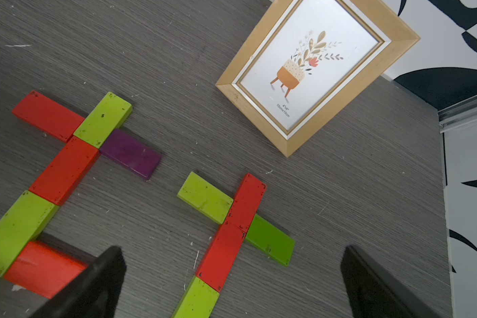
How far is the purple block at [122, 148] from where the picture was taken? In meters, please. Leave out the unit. 0.249
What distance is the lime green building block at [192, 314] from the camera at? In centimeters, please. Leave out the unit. 21.5
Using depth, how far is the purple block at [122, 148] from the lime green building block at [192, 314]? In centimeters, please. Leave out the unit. 17.0
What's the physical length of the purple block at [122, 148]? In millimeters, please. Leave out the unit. 59
